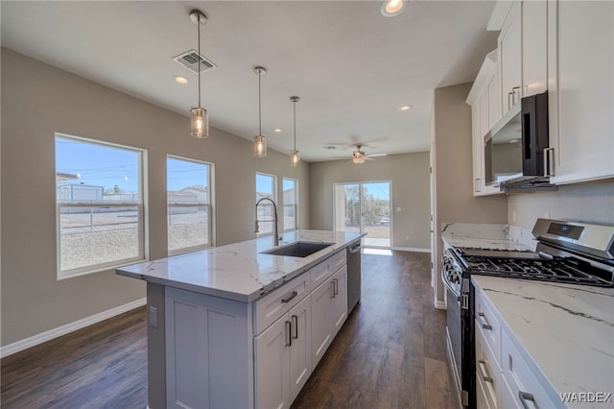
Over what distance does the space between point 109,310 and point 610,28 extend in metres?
4.40

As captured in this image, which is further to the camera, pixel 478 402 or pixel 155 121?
pixel 155 121

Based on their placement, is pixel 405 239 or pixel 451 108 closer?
pixel 451 108

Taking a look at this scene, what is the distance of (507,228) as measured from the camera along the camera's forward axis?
268 cm

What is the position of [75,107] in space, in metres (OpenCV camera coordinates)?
(-2.52, -1.06, 2.62)

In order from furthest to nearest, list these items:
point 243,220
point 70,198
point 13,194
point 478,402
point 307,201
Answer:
point 307,201
point 243,220
point 70,198
point 13,194
point 478,402

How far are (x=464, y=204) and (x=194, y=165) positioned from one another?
407 cm

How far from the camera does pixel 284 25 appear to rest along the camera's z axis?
190 cm

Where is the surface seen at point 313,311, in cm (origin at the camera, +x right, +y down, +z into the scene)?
(5, 82, 184)

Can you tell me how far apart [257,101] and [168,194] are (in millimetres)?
1940

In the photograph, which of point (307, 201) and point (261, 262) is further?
point (307, 201)

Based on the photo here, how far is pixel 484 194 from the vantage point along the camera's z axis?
245cm

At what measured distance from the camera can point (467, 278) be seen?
4.35 feet

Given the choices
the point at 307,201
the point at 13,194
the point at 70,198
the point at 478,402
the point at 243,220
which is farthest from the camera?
the point at 307,201

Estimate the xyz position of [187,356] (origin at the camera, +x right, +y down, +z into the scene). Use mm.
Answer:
(-674, 859, 1358)

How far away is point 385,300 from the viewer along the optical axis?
130 inches

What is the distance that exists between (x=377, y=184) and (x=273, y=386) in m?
6.45

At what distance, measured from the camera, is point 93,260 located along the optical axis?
2848 mm

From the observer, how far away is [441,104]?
295cm

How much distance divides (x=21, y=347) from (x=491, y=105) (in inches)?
186

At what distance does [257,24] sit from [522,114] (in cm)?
189

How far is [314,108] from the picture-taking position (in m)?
3.59

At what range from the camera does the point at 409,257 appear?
19.1ft
